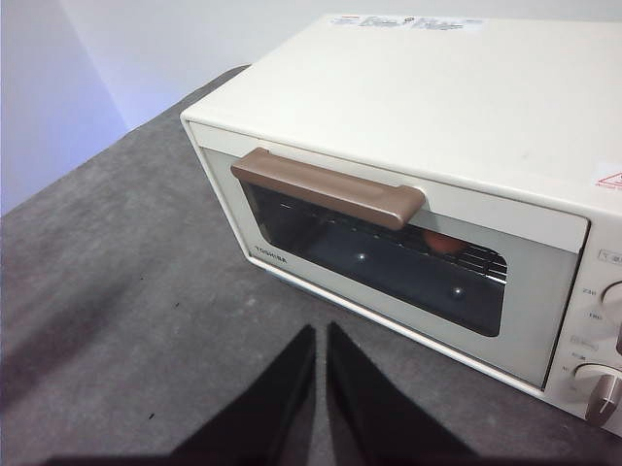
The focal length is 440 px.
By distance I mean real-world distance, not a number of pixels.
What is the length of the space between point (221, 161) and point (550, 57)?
0.835 feet

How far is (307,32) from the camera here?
1.390ft

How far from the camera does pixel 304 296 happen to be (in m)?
0.450

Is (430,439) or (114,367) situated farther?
(114,367)

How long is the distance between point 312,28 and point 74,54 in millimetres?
894

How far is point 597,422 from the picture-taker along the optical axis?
0.252 m

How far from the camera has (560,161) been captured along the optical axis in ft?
0.715

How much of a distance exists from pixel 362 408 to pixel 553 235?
0.174m

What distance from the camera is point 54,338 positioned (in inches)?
18.70

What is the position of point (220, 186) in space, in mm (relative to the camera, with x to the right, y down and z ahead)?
(-90, -41, 398)

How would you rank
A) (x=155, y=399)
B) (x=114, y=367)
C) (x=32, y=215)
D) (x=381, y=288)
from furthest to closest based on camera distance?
(x=32, y=215)
(x=114, y=367)
(x=155, y=399)
(x=381, y=288)

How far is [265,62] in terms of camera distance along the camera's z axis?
15.36 inches

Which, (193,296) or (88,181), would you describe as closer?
(193,296)

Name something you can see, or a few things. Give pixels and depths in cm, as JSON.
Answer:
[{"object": "handle", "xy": [327, 188], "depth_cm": 26.4}]

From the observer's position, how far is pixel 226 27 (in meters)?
0.872

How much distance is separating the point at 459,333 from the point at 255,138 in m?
0.205

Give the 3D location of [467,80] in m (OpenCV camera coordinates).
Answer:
(0.101, -0.102, 0.297)

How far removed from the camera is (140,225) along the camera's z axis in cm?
59.7
